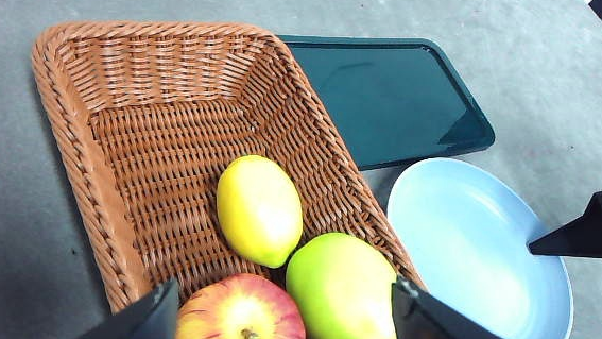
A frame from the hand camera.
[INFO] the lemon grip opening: 5.7 cm
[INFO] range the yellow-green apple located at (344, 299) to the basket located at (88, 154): 17.0 cm
